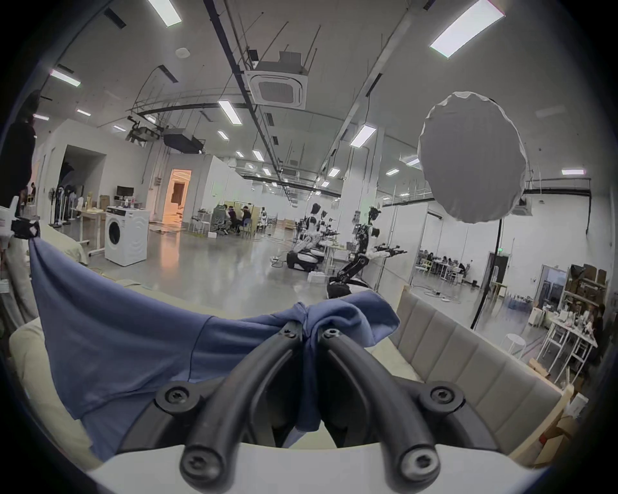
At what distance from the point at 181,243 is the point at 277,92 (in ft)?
13.620

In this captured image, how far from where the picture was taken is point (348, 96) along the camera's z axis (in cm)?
427.6

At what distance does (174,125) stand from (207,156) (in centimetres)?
227.6

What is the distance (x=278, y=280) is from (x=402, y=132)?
664.0cm

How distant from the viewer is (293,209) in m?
7.910

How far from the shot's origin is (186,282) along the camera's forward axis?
218.5 centimetres

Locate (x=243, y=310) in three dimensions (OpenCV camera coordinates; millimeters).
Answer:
(-757, 732, 1960)

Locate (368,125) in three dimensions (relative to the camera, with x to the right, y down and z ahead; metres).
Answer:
(1.285, -2.612, 3.252)

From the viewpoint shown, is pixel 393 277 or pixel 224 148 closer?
pixel 393 277

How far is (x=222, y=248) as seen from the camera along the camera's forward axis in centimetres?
467.3

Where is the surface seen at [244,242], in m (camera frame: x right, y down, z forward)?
(-2.244, -0.162, 6.106)

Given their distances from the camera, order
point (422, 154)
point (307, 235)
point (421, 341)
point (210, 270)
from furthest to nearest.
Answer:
point (307, 235), point (210, 270), point (422, 154), point (421, 341)

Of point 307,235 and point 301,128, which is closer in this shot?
point 307,235

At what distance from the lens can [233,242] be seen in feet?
18.477

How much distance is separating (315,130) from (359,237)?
6090 mm

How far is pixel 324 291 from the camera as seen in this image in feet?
10.477

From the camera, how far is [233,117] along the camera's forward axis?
3.718 metres

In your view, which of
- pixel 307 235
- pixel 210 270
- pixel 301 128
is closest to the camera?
pixel 210 270

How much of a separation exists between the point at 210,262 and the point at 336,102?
596.8 cm

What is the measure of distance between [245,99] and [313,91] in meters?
2.529

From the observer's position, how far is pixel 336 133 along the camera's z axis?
21.424ft

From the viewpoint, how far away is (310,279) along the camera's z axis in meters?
3.521

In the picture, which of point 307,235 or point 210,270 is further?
point 307,235
